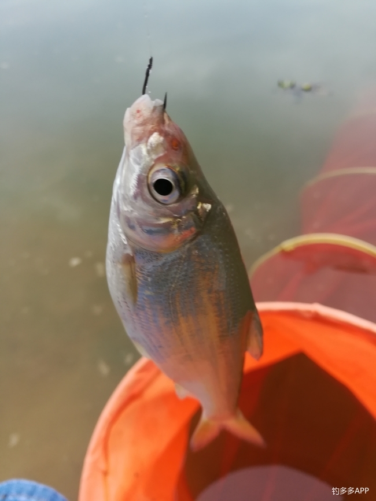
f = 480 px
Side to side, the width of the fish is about 51 mm.
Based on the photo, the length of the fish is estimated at 135 mm.
